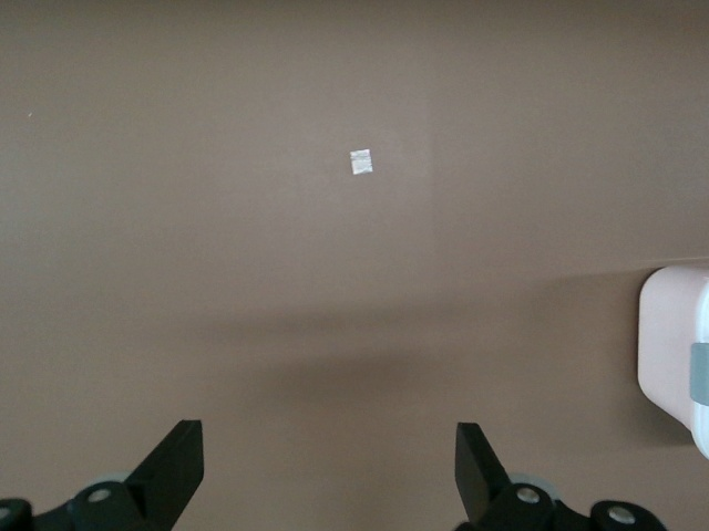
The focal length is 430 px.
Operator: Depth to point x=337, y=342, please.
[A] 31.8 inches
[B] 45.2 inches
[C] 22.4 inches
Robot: C
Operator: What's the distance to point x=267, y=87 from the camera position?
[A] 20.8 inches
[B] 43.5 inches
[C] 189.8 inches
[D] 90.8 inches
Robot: A
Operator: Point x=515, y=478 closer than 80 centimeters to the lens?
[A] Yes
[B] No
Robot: A
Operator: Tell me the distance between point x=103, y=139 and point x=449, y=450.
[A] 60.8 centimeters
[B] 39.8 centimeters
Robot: A
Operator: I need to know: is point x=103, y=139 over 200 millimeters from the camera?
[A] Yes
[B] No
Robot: A
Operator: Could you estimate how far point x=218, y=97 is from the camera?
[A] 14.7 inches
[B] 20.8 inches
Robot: B
